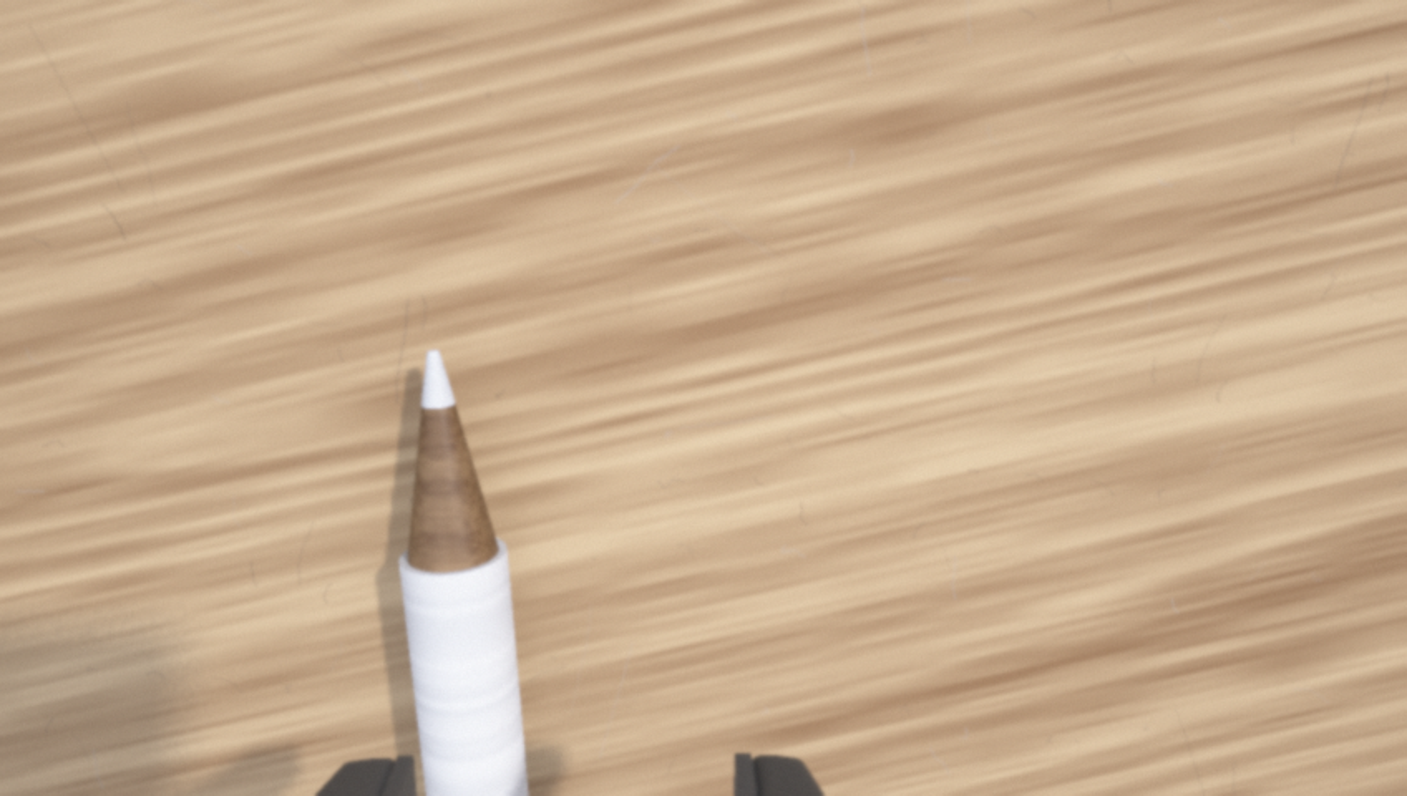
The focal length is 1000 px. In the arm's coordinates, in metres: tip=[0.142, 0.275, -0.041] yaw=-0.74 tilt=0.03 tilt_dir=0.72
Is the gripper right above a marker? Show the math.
Marker: at (458, 616)
Going straight down, the gripper lands at: (601, 580)
Gap right in the picture ≈ -0.022 m
Gap up in the picture ≈ 0.002 m
Picture right, in the arm's axes = (cos(yaw), sin(yaw)) = (cos(-0.74), sin(-0.74)) = (0.738, -0.674)
Picture up, in the arm's axes = (-sin(yaw), cos(yaw)) = (0.674, 0.738)
Move = gap right · picture right + gap up · picture up = -0.022 · (0.738, -0.674) + 0.002 · (0.674, 0.738) = (-0.015, 0.016) m
Goal = tip + move = (0.142, 0.275) + (-0.015, 0.016) = (0.127, 0.291) m
Distance to move = √((-0.015)² + 0.016²) = 0.022 m
Lined up (within 0.02 m)? 0.022 ≥ 0.02, so no
